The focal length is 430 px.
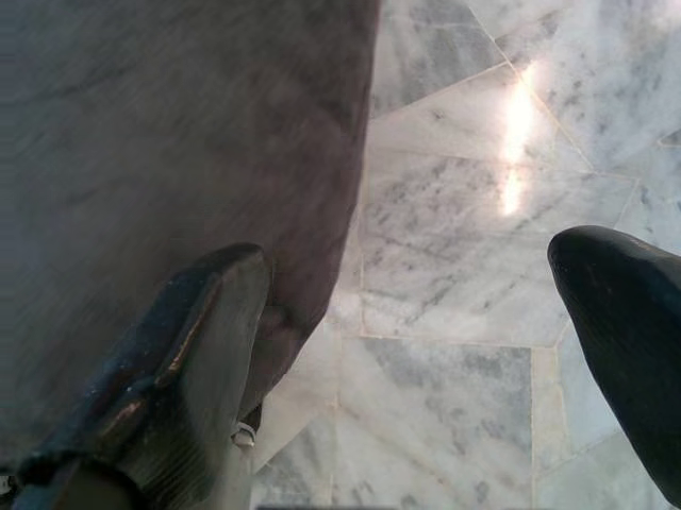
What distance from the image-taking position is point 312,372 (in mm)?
648

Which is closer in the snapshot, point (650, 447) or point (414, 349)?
point (650, 447)

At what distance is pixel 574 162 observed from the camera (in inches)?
29.91

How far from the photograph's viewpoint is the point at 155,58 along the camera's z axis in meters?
0.11

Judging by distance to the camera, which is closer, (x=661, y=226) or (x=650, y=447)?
(x=650, y=447)

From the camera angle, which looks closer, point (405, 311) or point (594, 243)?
point (594, 243)

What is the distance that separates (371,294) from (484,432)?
0.28 m

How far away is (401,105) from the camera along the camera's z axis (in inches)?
28.66

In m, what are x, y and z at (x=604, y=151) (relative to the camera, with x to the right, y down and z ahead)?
(0.486, -0.174, 0.772)

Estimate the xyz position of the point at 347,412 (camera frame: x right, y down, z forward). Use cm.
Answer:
(1.3, 25.2, 64.4)

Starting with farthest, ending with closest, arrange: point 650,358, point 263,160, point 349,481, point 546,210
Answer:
point 546,210
point 349,481
point 263,160
point 650,358

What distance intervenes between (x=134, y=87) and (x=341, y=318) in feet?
1.90

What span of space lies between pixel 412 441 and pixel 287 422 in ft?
0.63

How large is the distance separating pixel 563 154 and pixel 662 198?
20.7 centimetres

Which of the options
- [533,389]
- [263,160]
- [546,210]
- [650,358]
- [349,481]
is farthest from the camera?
[546,210]

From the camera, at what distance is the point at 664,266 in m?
0.07

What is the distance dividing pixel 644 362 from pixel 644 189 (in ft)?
2.88

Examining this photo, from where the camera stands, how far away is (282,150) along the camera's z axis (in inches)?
4.84

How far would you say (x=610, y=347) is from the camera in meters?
0.08

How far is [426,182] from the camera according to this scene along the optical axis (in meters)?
0.72

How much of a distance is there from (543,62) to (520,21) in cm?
8.6

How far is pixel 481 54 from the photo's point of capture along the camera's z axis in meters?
0.76

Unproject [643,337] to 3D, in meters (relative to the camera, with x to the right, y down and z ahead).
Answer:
(0.050, 0.015, 0.069)
